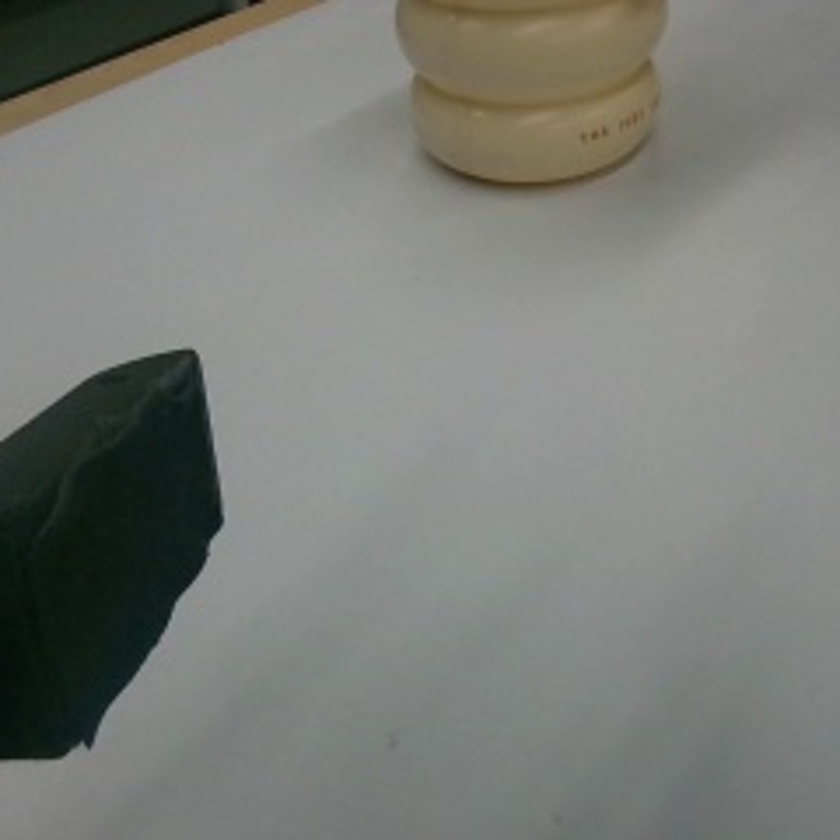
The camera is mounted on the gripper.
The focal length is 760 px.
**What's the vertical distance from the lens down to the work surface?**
6.2 inches.

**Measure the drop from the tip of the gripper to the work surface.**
2.9 inches.

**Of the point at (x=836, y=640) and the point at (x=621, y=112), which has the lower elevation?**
The point at (x=836, y=640).

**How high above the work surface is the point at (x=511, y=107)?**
1.4 inches.

